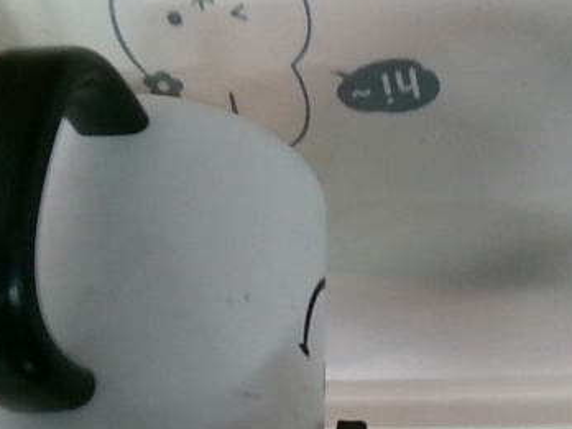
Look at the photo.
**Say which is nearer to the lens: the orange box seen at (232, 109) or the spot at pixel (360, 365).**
no orange box in view

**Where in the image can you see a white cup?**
(176, 293)

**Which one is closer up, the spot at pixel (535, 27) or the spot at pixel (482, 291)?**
the spot at pixel (535, 27)

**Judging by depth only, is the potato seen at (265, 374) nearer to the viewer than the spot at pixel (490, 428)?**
not visible

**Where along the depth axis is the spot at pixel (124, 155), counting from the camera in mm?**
140 mm

